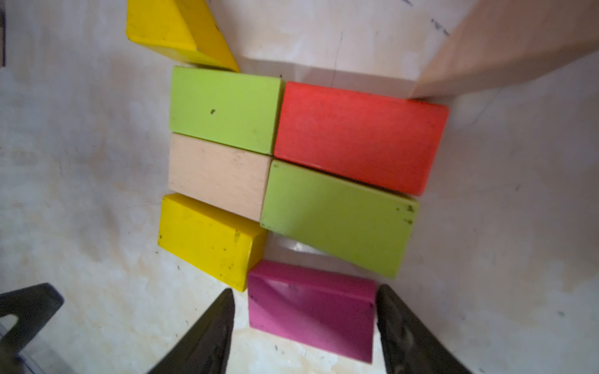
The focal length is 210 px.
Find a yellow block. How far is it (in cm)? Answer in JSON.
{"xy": [206, 235], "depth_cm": 10.9}
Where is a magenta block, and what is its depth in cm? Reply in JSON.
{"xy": [313, 307], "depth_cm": 9.4}
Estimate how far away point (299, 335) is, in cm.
9.8
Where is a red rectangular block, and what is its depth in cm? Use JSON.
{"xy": [369, 138], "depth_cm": 7.7}
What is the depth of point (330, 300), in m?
0.090
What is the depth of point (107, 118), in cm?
14.7
